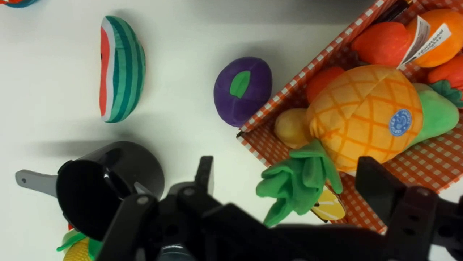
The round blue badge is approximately 2.3cm in width.
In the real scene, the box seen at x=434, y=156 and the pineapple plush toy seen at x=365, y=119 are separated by 12.4cm, point to point.
